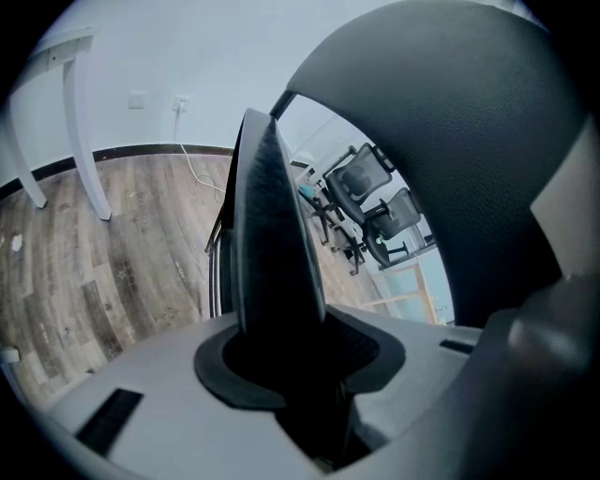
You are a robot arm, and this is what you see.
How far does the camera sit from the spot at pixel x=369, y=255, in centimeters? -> 204.5 centimeters.
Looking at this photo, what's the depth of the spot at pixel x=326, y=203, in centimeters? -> 160.6 centimeters.
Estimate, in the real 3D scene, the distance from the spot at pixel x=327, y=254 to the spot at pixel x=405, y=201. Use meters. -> 1.104 meters.
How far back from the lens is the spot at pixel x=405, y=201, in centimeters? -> 136.1 centimeters.
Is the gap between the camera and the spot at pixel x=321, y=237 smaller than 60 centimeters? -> No.
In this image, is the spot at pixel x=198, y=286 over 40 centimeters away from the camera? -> Yes.
